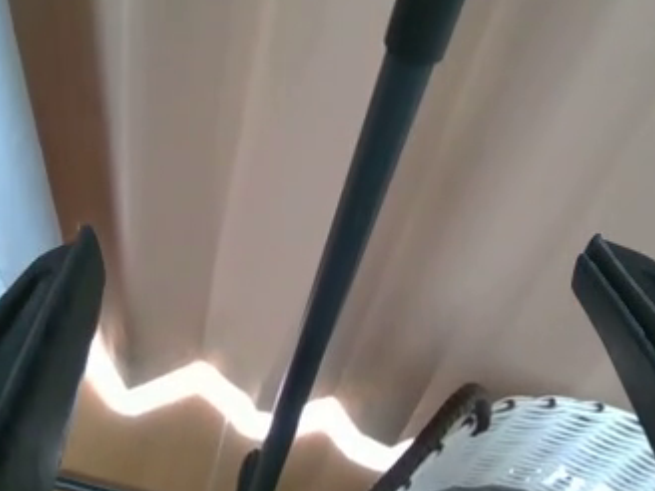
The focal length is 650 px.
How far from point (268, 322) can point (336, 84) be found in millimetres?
322

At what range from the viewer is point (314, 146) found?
23.08 inches

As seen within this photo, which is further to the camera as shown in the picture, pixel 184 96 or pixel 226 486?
pixel 226 486

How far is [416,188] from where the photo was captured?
2.041 ft

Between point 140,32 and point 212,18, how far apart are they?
5.9 centimetres

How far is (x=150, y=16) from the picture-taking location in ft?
1.647

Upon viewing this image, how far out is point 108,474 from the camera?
75.5cm

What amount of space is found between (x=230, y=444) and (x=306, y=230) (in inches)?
12.95

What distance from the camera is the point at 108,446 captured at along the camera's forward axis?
0.776 meters

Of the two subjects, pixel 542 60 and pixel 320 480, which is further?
pixel 320 480

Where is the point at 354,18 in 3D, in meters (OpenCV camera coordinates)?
(0.020, -0.171, 0.503)

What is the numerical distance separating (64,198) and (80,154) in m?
0.065

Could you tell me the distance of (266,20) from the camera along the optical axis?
1.657 feet

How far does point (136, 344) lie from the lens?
797 millimetres

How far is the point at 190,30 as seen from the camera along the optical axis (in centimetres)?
51.0

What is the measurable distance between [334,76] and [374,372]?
1.348 feet

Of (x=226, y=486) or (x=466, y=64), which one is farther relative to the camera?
(x=226, y=486)

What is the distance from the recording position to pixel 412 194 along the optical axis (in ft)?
2.062

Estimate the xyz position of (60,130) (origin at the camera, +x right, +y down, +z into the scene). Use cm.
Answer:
(-24.1, -10.3, 57.9)

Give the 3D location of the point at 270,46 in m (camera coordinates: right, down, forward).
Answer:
(-0.045, -0.156, 0.520)

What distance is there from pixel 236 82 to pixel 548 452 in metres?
0.416
